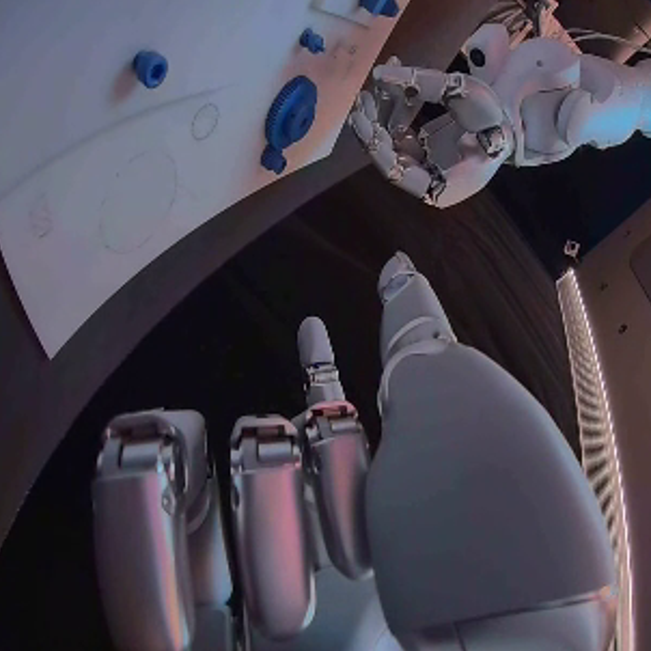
As far as I can tell, the disc at pixel (287, 111) is 9.6 in from the camera.
distance from the spot at pixel (268, 91) to the disc at pixel (287, 111) is roughly 1.1 in
From the lens, the spot at pixel (212, 238) is about 13.2 in away.
Of the spot at pixel (244, 134) and the spot at pixel (169, 160), the camera is closer to the spot at pixel (169, 160).
